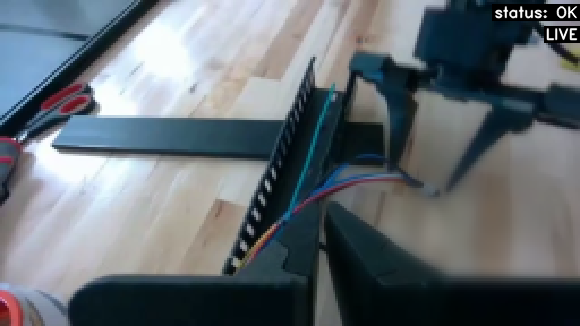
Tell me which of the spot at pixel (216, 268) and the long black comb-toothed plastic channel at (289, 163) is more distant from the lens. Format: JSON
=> {"estimate": "long black comb-toothed plastic channel at (289, 163)"}
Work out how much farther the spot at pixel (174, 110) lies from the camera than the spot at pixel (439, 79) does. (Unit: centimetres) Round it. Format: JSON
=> {"estimate_cm": 15}
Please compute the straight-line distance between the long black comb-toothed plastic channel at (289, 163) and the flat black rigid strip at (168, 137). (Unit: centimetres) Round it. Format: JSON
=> {"estimate_cm": 15}
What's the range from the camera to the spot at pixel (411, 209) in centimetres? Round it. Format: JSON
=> {"estimate_cm": 27}
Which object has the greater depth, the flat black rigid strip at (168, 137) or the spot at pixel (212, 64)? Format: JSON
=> {"estimate": "spot at pixel (212, 64)"}
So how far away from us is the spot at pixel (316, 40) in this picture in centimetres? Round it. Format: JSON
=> {"estimate_cm": 43}
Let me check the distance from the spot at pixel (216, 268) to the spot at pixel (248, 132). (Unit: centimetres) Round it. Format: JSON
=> {"estimate_cm": 15}
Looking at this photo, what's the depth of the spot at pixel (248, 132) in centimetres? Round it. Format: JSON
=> {"estimate_cm": 34}
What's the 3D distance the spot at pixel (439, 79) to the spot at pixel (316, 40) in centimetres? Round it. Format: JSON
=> {"estimate_cm": 24}
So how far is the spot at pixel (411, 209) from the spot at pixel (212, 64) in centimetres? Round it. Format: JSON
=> {"estimate_cm": 34}
